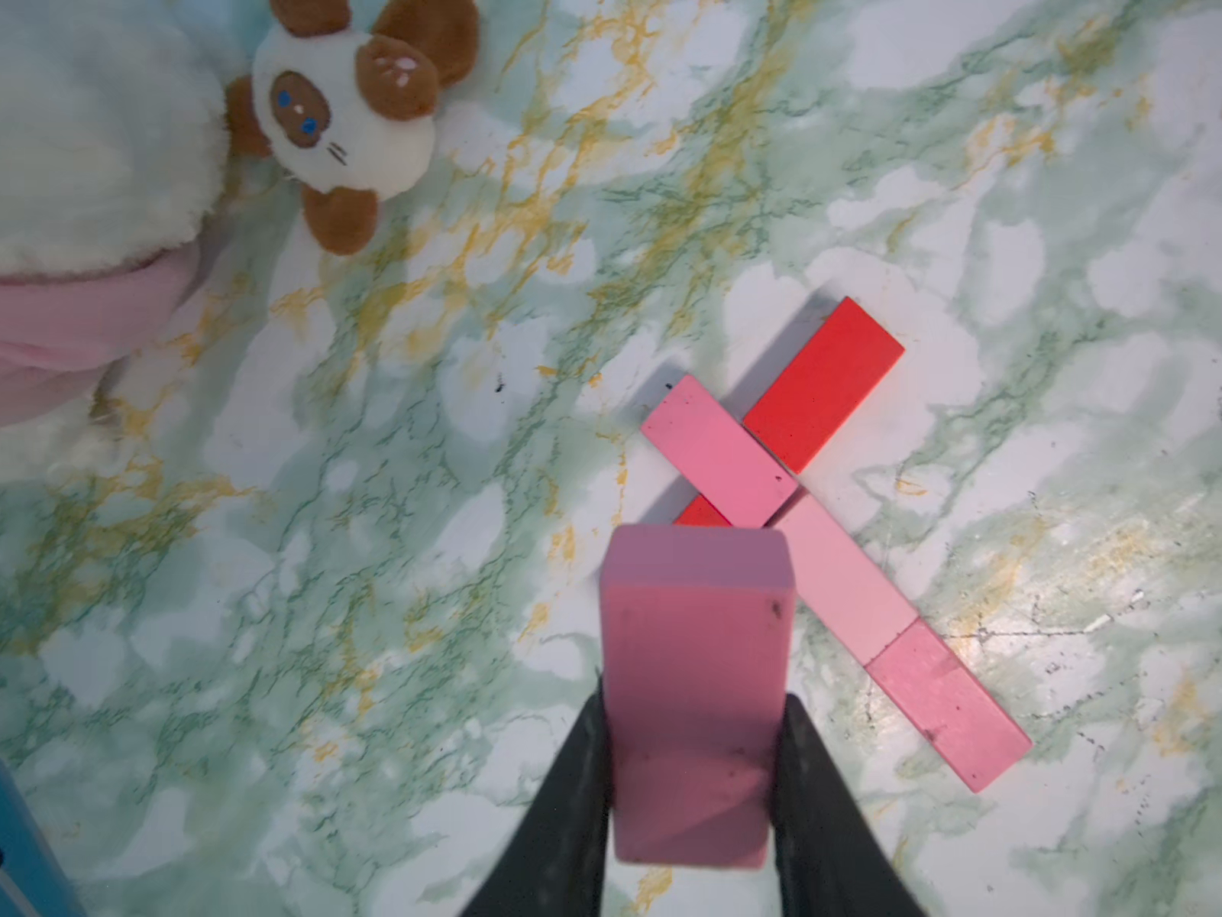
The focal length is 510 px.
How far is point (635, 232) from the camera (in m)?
0.218
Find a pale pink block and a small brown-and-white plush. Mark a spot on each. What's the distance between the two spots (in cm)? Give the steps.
Pale pink block: at (693, 431), depth ≈ 20.3 cm
Small brown-and-white plush: at (331, 106), depth ≈ 19.0 cm
Gap across the image ≈ 17.6 cm
Depth gap = 20.3 - 19.0 = 1.3 cm
Total distance = sqrt(gap across the image^2 + depth gap^2) = sqrt(17.6^2 + 1.3^2) = 17.6 cm
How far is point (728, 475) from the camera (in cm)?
20.2
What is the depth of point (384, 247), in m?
0.229
